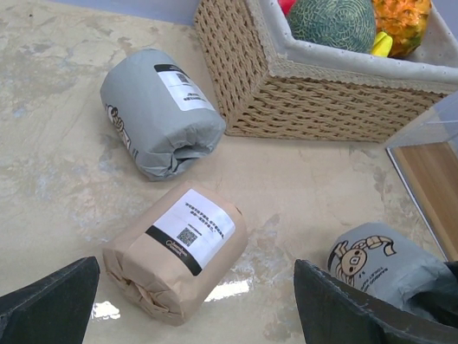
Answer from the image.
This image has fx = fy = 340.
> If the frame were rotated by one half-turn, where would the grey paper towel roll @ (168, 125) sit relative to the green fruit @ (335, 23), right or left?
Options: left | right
right
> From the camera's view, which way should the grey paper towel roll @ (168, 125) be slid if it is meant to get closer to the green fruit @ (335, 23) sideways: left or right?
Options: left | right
right
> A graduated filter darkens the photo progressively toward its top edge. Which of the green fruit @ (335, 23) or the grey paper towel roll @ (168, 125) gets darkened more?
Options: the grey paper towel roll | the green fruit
the green fruit
